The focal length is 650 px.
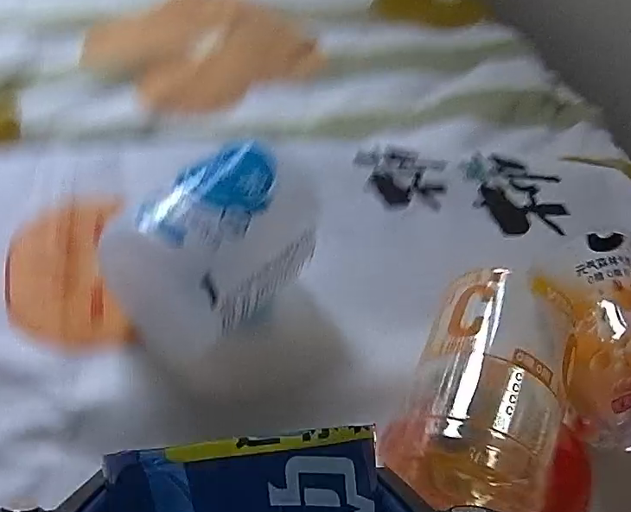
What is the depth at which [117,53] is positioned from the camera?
28.14 inches

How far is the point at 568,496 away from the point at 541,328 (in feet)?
0.270

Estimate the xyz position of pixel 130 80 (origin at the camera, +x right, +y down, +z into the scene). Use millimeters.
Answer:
(-201, -200, 684)

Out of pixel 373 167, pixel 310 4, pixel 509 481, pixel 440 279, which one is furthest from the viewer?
pixel 310 4

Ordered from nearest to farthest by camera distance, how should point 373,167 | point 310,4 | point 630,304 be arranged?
point 630,304
point 373,167
point 310,4

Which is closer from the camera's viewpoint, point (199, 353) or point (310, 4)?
point (199, 353)

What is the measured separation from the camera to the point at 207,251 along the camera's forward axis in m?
0.220

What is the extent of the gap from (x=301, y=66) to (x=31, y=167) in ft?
1.608

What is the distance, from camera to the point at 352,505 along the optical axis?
0.368 ft

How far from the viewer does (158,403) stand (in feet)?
0.774

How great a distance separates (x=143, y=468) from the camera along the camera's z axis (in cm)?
10.9

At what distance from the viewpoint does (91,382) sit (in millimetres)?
236

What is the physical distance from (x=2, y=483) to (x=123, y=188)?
0.161 metres

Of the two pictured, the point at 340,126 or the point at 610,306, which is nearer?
the point at 610,306

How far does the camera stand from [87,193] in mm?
305

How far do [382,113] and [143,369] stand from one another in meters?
0.506

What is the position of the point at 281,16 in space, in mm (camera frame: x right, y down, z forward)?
(-40, -322, 824)

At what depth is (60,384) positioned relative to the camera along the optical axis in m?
0.232

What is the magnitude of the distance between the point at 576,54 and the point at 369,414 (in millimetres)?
918

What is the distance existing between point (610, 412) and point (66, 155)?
28.9 cm

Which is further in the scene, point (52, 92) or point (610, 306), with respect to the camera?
point (52, 92)

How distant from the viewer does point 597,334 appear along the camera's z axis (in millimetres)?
247

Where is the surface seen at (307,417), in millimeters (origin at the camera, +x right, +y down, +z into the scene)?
(-3, 63, 246)
